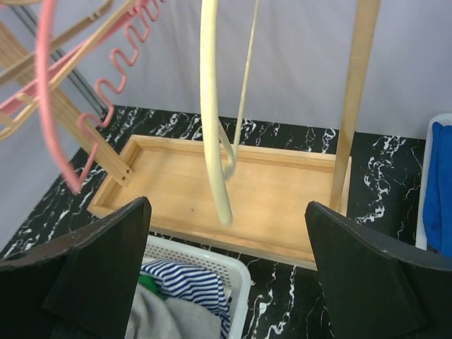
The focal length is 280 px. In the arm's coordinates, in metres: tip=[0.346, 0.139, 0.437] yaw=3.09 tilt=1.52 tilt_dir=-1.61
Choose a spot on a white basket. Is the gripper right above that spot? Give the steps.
White basket: at (234, 273)
Spot straight below the gripper: (281, 325)
Error right in the image ≈ -0.065 m
Error up in the image ≈ 0.068 m
Image right, in the arm's axes = (cos(yaw), sin(yaw)) = (cos(3.09), sin(3.09)) = (-0.999, 0.052)
Image up, in the arm's axes = (-sin(yaw), cos(yaw)) = (-0.052, -0.999)
Move = error right × image right + error up × image up = -0.065 × (-0.999, 0.052) + 0.068 × (-0.052, -0.999) = (0.061, -0.071) m
Target = tip + move = (0.346, 0.139) + (0.061, -0.071) = (0.407, 0.068) m
Length of the move = √(0.061² + (-0.071)²) = 0.094 m
Lined up (within 0.02 m)? 0.094 ≥ 0.02, so no
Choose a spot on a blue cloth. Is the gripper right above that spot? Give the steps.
Blue cloth: at (436, 213)
Spot straight below the gripper: (281, 325)
Error right in the image ≈ 0.263 m
Error up in the image ≈ 0.129 m
Image right, in the arm's axes = (cos(yaw), sin(yaw)) = (cos(3.09), sin(3.09)) = (-0.999, 0.052)
Image up, in the arm's axes = (-sin(yaw), cos(yaw)) = (-0.052, -0.999)
Move = error right × image right + error up × image up = 0.263 × (-0.999, 0.052) + 0.129 × (-0.052, -0.999) = (-0.269, -0.115) m
Target = tip + move = (0.346, 0.139) + (-0.269, -0.115) = (0.077, 0.024) m
Length of the move = √((-0.269)² + (-0.115)²) = 0.293 m
Lined up (within 0.02 m)? 0.293 ≥ 0.02, so no
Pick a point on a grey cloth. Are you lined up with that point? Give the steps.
Grey cloth: at (173, 318)
Spot straight below the gripper: (281, 325)
Error right in the image ≈ -0.143 m
Error up in the image ≈ -0.005 m (measured parallel to the ground, though from here the point appears above the landing spot)
Image right, in the arm's axes = (cos(yaw), sin(yaw)) = (cos(3.09), sin(3.09)) = (-0.999, 0.052)
Image up, in the arm's axes = (-sin(yaw), cos(yaw)) = (-0.052, -0.999)
Move = error right × image right + error up × image up = -0.143 × (-0.999, 0.052) + (-0.005) × (-0.052, -0.999) = (0.143, -0.002) m
Target = tip + move = (0.346, 0.139) + (0.143, -0.002) = (0.489, 0.137) m
Length of the move = √(0.143² + (-0.002)²) = 0.143 m
Lined up (within 0.02 m)? 0.143 ≥ 0.02, so no
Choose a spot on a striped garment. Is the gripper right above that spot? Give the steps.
Striped garment: at (186, 282)
Spot straight below the gripper: (281, 325)
Error right in the image ≈ -0.145 m
Error up in the image ≈ 0.056 m
Image right, in the arm's axes = (cos(yaw), sin(yaw)) = (cos(3.09), sin(3.09)) = (-0.999, 0.052)
Image up, in the arm's axes = (-sin(yaw), cos(yaw)) = (-0.052, -0.999)
Move = error right × image right + error up × image up = -0.145 × (-0.999, 0.052) + 0.056 × (-0.052, -0.999) = (0.142, -0.063) m
Target = tip + move = (0.346, 0.139) + (0.142, -0.063) = (0.488, 0.076) m
Length of the move = √(0.142² + (-0.063)²) = 0.155 m
Lined up (within 0.02 m)? 0.155 ≥ 0.02, so no
